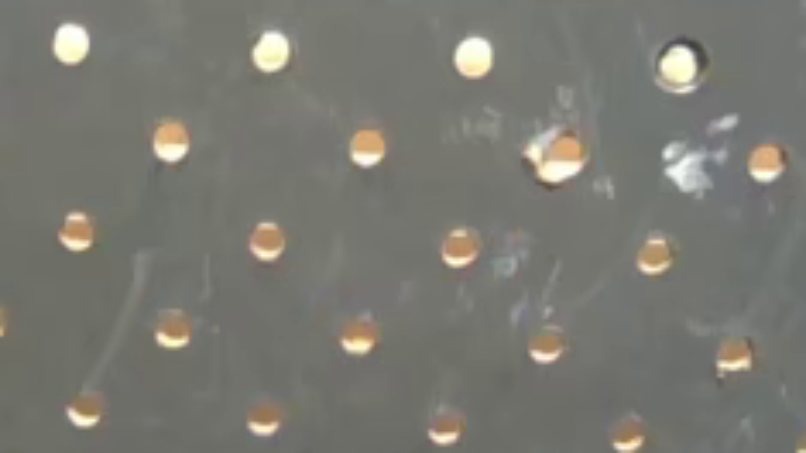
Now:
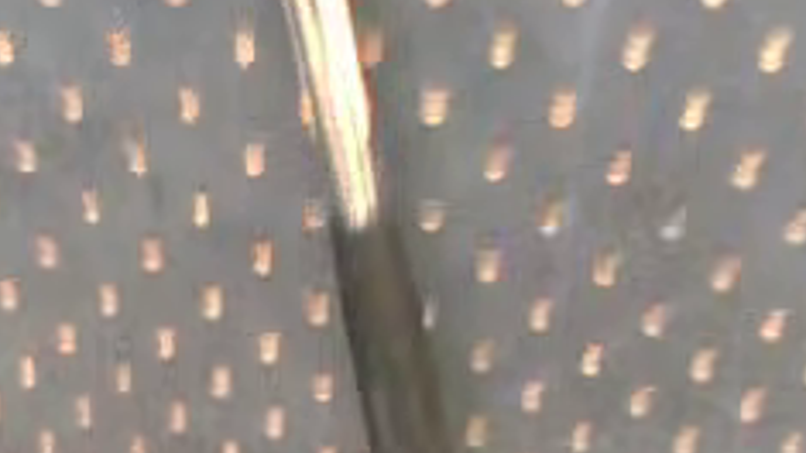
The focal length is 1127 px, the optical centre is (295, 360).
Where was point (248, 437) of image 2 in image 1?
out of view
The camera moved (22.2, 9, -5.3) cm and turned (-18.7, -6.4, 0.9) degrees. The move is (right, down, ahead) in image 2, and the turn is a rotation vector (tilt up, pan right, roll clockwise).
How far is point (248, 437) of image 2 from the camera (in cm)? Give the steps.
In image 1: out of view, so can't triangulate
Depth by eye ≈ 29.7 cm
